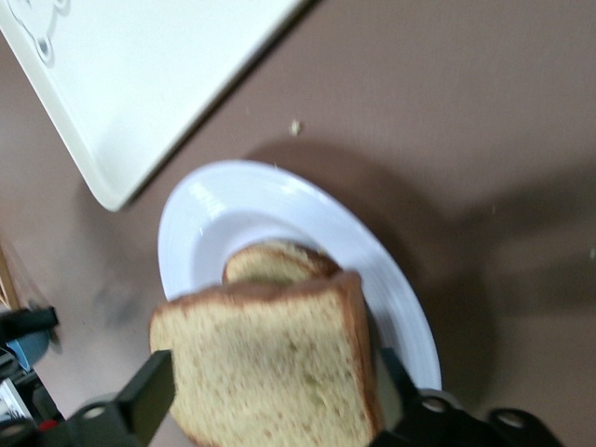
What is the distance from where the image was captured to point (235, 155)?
240mm

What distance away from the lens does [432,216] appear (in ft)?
0.574

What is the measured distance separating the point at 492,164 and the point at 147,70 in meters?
0.237

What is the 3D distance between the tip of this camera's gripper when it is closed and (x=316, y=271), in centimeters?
5.2

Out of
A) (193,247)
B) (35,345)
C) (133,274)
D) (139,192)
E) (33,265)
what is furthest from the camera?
(35,345)

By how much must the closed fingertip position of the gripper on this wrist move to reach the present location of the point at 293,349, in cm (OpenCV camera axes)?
(0.8, 0.2, 1.5)

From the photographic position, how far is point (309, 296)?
6.64 inches

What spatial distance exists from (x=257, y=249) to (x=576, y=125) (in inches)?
6.51

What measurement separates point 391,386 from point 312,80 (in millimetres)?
149

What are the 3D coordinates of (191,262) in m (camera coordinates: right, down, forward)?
(-0.080, 0.027, 0.264)

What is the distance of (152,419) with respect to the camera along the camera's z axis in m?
0.126

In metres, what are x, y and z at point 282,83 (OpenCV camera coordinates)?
(-0.010, -0.079, 0.199)

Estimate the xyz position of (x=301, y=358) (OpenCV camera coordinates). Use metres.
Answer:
(0.000, 0.066, 0.178)

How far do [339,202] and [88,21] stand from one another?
0.252m

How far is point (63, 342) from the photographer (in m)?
0.680

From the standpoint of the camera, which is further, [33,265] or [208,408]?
[33,265]

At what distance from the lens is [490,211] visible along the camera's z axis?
15.9 cm

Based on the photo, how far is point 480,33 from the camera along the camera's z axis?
0.456 ft

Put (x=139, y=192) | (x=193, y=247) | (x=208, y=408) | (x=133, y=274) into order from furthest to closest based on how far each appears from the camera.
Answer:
(x=133, y=274) > (x=139, y=192) > (x=193, y=247) > (x=208, y=408)

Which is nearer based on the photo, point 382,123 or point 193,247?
point 382,123

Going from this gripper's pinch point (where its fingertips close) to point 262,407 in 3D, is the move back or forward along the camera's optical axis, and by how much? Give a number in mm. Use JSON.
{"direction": "forward", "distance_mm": 33}

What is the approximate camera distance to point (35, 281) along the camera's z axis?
25.35 inches

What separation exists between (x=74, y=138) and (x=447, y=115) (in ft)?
1.140

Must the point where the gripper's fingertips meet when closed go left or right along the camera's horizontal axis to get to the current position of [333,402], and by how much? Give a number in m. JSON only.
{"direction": "right", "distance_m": 0.027}

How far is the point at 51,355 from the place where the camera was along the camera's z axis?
78.8 centimetres

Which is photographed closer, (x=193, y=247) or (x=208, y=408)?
(x=208, y=408)

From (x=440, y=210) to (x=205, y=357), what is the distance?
15.0 centimetres
